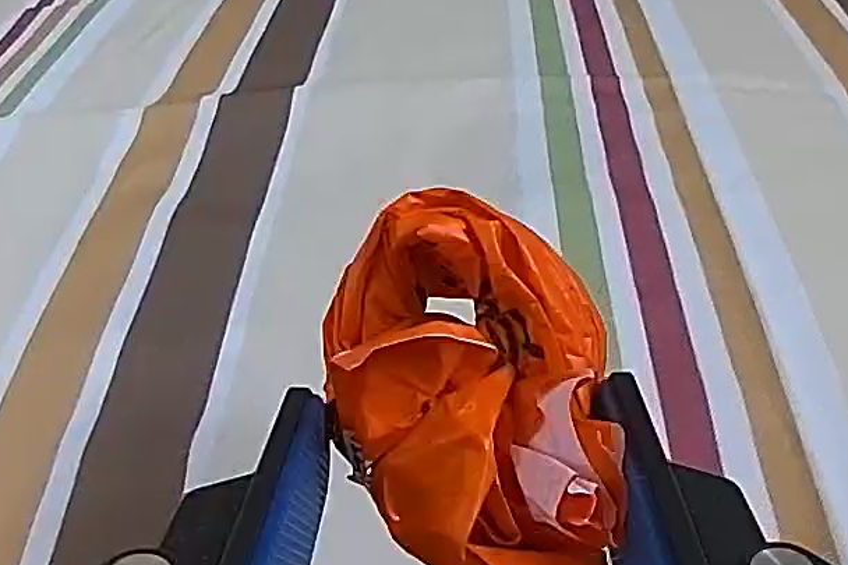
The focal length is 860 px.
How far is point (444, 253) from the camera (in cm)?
11.6
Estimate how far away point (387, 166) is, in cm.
29.5
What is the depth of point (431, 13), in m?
0.402
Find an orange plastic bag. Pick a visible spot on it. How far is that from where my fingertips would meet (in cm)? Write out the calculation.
Where the fingertips would meet: pixel (456, 422), depth: about 13.1 cm
Orange plastic bag: pixel (495, 472), depth: about 10.0 cm
Ahead = object depth - fingertip depth = 10.0 - 13.1 = -3.1 cm
Right of the fingertips: about 0.5 cm
Down from the fingertips: about -0.2 cm
Straight-line distance = sqrt(ahead^2 + right^2 + down^2) = sqrt((-3.1)^2 + 0.5^2 + (-0.2)^2) = 3.1 cm
